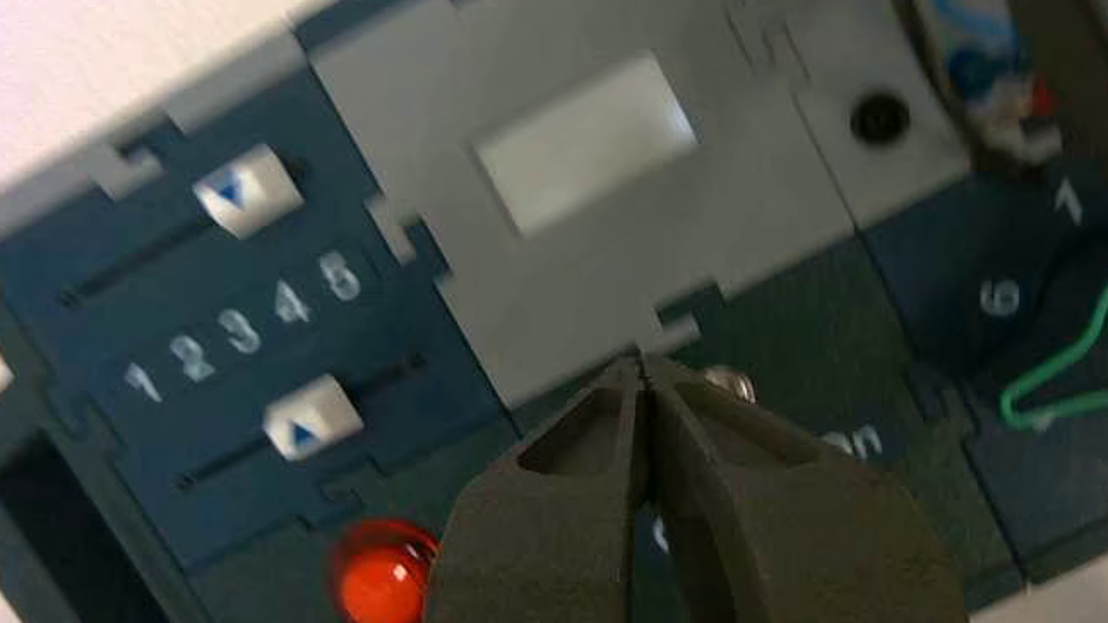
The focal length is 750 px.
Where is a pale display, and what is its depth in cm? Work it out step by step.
Position in the image: (584, 161)
Edges: (497, 192), (675, 97)
Size in pixels = √((675 - 497)² + (192 - 97)²) = 202 px
True size ≈ 4.9 cm
Depth = focal length · true size / size in pixels = 750 · 4.9 / 202 = 18.2 cm
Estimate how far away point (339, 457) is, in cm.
19.2
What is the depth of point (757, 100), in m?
0.178
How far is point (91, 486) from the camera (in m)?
0.194
